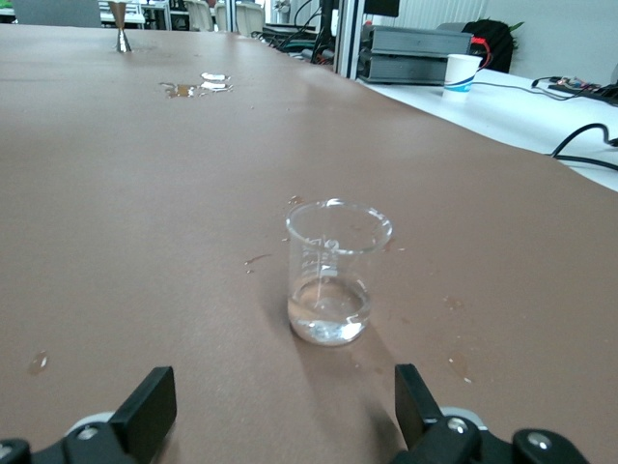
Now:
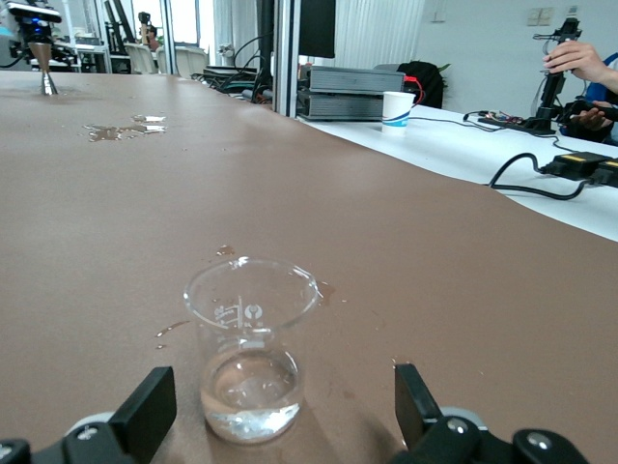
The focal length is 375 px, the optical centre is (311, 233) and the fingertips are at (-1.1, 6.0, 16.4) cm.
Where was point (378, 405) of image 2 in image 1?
[430, 331]
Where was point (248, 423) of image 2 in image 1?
[325, 330]
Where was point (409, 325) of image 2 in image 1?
[461, 274]
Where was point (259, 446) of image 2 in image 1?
[333, 348]
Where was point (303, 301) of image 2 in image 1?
[376, 237]
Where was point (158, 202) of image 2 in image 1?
[233, 155]
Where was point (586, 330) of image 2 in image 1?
out of view
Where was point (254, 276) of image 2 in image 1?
[336, 215]
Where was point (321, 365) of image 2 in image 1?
[382, 297]
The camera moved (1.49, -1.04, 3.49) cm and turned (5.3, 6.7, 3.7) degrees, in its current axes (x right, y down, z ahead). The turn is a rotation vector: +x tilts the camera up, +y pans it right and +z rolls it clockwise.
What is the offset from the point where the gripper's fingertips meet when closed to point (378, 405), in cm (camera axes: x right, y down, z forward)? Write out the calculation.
In image 1: (430, 331)
Lens distortion: small
Corrected for the turn = (430, 331) rotated by (-5.3, -6.7, -3.7) degrees = (393, 359)
Shift in y = 359 − 405 = -46 px
Pixels from centre = 359 − 233 = 126 px
Depth = (focal length × move down − pixels from centre × move ahead) / shift = (375 × (-1.04) − 126 × 3.49) / (-46) = (-390 − 439.74) / (-46) = -829.74 / (-46) = 18.0 cm
Right of the camera = (x − centre x) × depth / focal length = (378 − 311) × 18.0 / 375 = 3.2 cm
Down from the camera = (y − centre y) × depth / focal length = (405 − 233) × 18.0 / 375 = 8.3 cm
From the fingertips = (right, down, depth) − fingertips = (3.2, 8.3, 18.0) − (-1.1, 6.0, 16.4) = (4.3, 2.3, 1.6) cm
Between the fingers? no
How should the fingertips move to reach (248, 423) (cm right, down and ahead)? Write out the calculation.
In image 1: (325, 330)
Lens distortion: small
Corrected for the turn = (325, 330) rotated by (-5.3, -6.7, -3.7) degrees = (288, 369)
Shift in y = 369 − 423 = -54 px
Pixels from centre = 369 − 233 = 136 px
Depth = (focal length × move down − pixels from centre × move ahead) / shift = (375 × (-1.04) − 136 × 3.49) / (-54) = (-390 − 474.64) / (-54) = -864.64 / (-54) = 16.0 cm
Right of the camera = (x − centre x) × depth / focal length = (248 − 311) × 16.0 / 375 = -2.7 cm
Down from the camera = (y − centre y) × depth / focal length = (423 − 233) × 16.0 / 375 = 8.1 cm
From the fingertips = (right, down, depth) − fingertips = (-2.7, 8.1, 16.0) − (-1.1, 6.0, 16.4) = (-1.6, 2.1, -0.4) cm
Between the fingers? no
